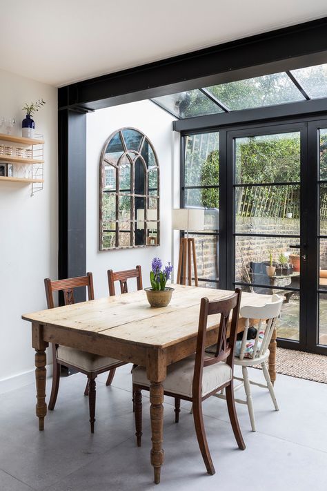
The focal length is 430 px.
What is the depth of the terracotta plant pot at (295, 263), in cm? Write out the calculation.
Edges: (294, 254), (294, 271)
Real size ≈ 17.9 cm
Size in the image = 271 - 254 = 17 px
Depth = focal length * real size / size in the image = 430 * 17.9 / 17 = 452.8 cm
